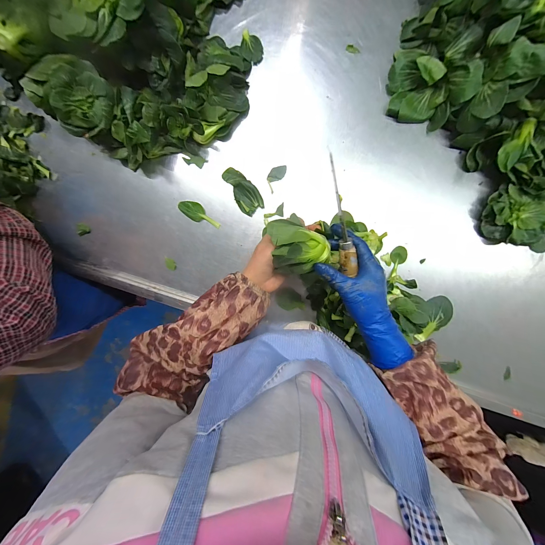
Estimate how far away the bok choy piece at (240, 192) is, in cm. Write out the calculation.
Endpoints: (228, 168), (254, 214)
Actual span ≈ 10.1 cm
Span in pixels = sqrt((254 - 228)^2 + (214 - 168)^2) = 53 px
Focal length ≈ 240 px
Depth = focal length * actual span / span in pixels = 240 * 10.1 / 53 = 45.7 cm
